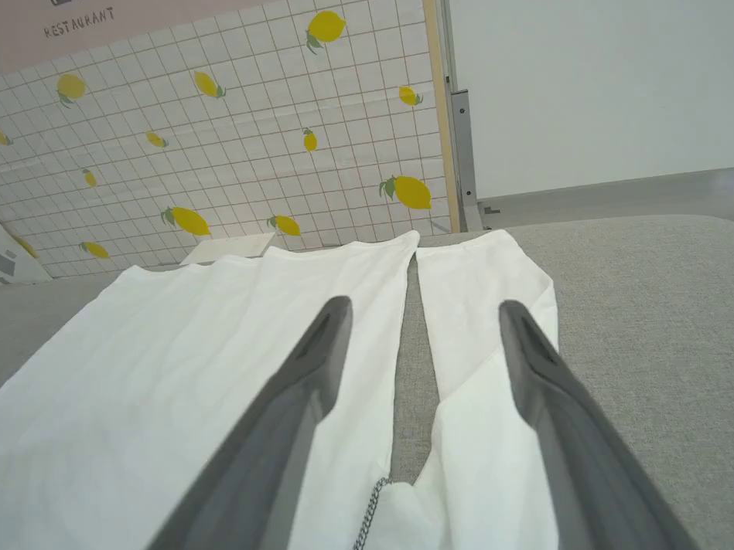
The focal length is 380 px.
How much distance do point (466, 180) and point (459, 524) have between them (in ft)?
3.10

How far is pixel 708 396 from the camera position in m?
0.19

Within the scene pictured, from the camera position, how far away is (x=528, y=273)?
0.32 m

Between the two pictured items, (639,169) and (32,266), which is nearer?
(639,169)

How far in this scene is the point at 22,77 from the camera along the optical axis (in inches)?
35.12

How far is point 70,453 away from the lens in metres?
0.28

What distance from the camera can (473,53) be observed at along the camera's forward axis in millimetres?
846

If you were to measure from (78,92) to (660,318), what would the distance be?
1.15 meters

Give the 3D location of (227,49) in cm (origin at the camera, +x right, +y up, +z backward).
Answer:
(-27.8, 45.1, -78.7)

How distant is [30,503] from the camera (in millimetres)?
254

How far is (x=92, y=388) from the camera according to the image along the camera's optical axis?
329 mm

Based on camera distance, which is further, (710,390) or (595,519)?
(710,390)

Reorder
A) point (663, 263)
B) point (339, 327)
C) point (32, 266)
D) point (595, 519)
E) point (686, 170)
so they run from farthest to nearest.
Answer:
point (32, 266) > point (686, 170) > point (663, 263) > point (339, 327) > point (595, 519)

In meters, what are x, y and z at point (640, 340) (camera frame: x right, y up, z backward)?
(0.181, -0.044, -0.232)

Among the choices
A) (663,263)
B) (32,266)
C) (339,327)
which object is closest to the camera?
(339,327)

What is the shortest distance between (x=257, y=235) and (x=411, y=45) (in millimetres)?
600

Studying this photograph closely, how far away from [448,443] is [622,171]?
3.407ft

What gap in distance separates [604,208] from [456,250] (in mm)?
879

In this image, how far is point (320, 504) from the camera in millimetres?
202

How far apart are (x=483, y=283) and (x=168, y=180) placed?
0.93 meters

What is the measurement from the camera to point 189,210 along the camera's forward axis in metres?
1.04

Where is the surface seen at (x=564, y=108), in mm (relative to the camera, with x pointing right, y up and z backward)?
(482, 409, -879)

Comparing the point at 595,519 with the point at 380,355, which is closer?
the point at 595,519
